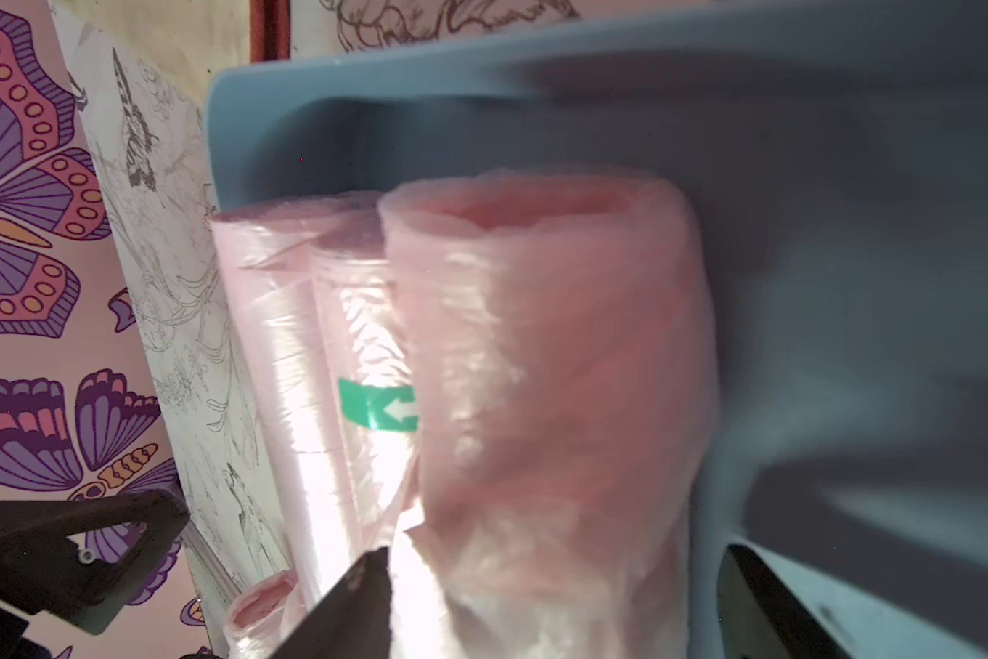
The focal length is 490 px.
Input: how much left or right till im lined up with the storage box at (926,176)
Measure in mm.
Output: right 54 millimetres
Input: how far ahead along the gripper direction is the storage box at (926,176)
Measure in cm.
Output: approx. 1.1 centimetres
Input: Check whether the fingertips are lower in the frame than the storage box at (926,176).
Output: yes
